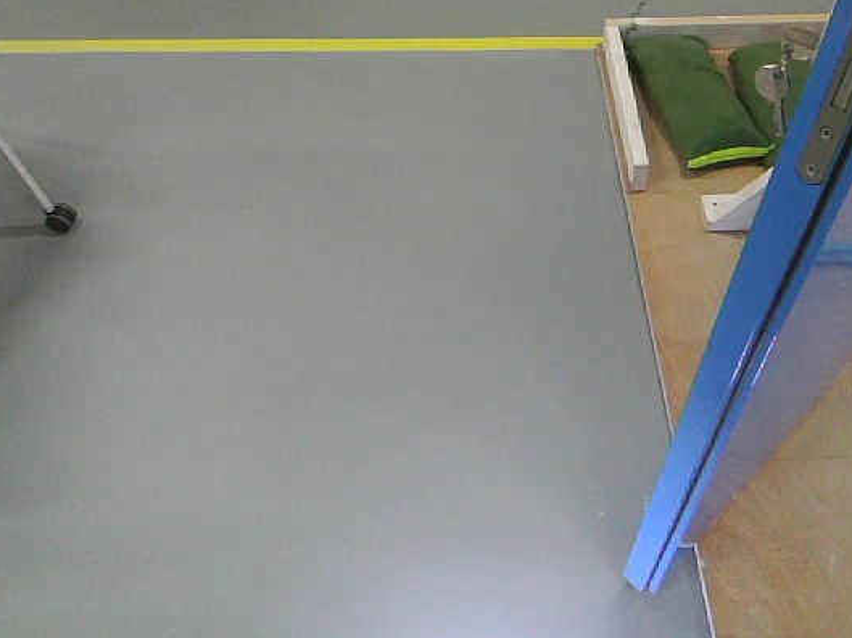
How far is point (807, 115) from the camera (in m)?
0.518
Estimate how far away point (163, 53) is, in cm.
219.7
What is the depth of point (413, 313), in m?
1.571
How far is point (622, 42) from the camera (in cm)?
202.0
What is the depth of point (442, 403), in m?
1.437
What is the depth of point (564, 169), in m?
1.832
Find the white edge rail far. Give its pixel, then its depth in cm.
(740, 31), 206.3 cm
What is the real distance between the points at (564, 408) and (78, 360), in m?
0.935
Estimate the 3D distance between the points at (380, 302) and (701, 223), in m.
0.689
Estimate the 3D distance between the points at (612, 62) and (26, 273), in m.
1.408
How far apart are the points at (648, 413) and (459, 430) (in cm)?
34.2
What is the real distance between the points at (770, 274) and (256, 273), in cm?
125.0
